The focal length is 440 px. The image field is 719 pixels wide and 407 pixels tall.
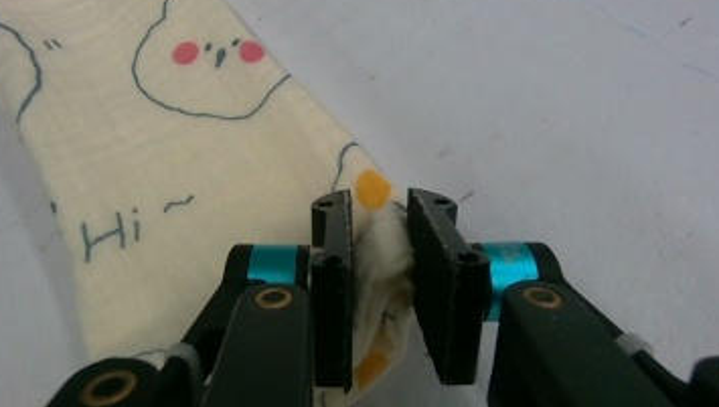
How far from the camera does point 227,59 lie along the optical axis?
140 mm

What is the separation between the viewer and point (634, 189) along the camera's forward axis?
4.60 inches

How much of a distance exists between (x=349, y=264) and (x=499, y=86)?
8.8 cm

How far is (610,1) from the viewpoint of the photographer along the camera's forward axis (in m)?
0.145

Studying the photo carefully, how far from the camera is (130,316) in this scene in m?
0.097

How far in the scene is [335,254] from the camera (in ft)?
0.244

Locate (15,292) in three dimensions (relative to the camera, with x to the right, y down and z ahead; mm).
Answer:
(-98, 25, 119)

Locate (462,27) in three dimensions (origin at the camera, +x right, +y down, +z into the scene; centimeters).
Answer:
(3.3, -5.7, 14.6)

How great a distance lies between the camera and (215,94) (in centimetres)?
13.3

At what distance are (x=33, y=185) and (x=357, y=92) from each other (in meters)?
0.105

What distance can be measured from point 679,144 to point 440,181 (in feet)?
0.208

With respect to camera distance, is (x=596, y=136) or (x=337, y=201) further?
(x=596, y=136)

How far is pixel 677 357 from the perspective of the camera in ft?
0.325

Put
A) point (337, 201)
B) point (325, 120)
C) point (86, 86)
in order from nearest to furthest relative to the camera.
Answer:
point (337, 201) → point (325, 120) → point (86, 86)

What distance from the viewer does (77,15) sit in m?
0.160

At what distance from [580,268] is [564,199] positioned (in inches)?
0.73

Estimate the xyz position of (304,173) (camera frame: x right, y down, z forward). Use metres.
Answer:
(-0.014, -0.008, 0.112)

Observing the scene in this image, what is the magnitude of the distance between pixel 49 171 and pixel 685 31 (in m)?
0.192

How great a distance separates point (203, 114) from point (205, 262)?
0.050 meters

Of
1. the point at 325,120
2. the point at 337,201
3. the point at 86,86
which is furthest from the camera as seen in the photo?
the point at 86,86

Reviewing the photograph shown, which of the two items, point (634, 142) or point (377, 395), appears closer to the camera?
point (377, 395)

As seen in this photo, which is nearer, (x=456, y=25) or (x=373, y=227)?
(x=373, y=227)

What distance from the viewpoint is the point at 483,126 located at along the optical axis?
12.9 cm
